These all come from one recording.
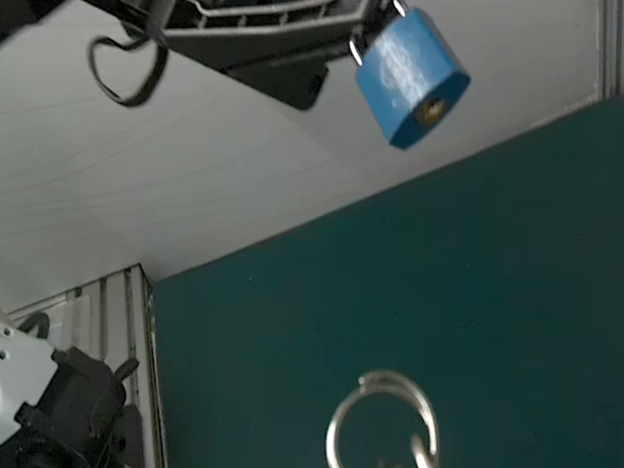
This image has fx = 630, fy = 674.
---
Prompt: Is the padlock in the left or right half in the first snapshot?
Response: right

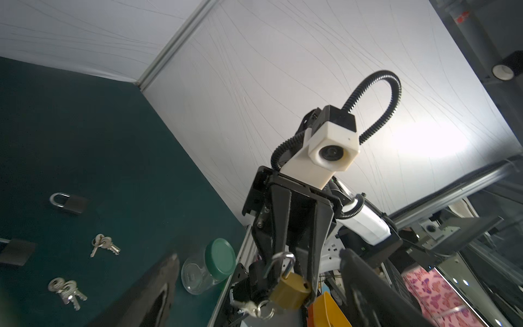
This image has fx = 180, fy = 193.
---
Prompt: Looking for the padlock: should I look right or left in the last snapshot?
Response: left

